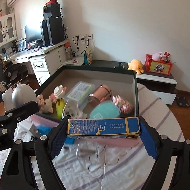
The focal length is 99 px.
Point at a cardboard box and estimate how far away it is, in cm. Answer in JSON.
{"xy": [135, 94], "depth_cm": 23.7}
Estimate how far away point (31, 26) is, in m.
0.98
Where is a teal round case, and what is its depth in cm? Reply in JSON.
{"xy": [104, 112], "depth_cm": 20.9}
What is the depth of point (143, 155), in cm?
15.8
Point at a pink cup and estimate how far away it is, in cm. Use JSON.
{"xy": [100, 95], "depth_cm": 24.2}
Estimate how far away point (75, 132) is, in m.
0.09
